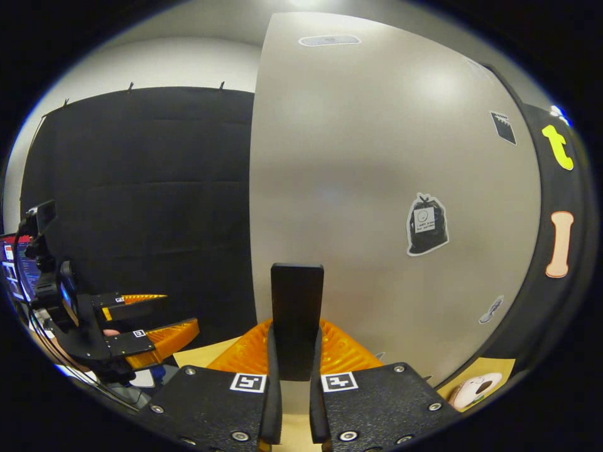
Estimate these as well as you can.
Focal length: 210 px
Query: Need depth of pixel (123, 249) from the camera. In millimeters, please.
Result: About 327 mm
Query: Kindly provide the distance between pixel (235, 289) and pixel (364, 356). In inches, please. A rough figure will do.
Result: About 19 in
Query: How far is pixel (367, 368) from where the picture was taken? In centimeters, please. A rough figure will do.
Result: About 7 cm
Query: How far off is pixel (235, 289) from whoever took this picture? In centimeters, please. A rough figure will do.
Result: About 51 cm
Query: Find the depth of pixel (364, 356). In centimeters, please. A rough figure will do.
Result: About 8 cm
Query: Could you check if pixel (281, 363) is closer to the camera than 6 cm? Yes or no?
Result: No
